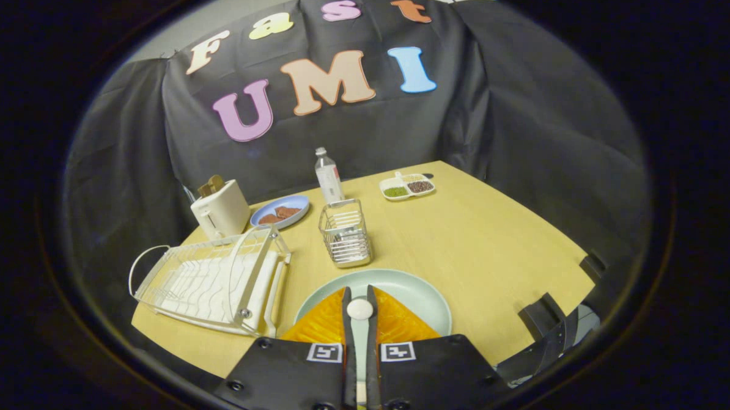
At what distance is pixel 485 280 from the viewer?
266mm

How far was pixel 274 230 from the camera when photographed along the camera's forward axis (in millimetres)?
384

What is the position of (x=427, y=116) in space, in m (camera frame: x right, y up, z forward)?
(0.286, 0.464, 0.799)

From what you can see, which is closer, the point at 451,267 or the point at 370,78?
the point at 451,267

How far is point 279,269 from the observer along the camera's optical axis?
36.7 centimetres

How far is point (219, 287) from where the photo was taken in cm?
33.7

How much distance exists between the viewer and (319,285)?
337 millimetres

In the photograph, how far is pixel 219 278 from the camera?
36.7 centimetres

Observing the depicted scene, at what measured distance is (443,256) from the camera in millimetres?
344

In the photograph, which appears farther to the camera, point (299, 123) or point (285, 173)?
point (285, 173)

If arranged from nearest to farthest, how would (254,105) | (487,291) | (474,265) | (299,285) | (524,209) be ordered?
1. (487,291)
2. (474,265)
3. (299,285)
4. (524,209)
5. (254,105)

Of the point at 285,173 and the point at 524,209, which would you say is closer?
the point at 524,209

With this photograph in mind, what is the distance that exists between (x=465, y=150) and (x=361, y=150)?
0.509m

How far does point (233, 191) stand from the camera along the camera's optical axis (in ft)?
1.970

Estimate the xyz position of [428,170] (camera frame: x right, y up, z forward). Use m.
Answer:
(0.245, 0.156, 0.740)

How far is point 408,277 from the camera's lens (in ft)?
0.936

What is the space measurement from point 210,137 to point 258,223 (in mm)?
645

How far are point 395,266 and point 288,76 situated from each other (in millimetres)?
942

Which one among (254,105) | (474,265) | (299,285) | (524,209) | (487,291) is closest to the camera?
(487,291)

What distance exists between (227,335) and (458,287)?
0.434 meters

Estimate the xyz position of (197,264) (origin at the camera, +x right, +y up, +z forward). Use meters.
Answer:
(-0.511, -0.205, 0.422)

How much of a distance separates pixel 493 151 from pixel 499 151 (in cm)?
4.2

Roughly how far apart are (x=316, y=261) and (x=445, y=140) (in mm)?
822
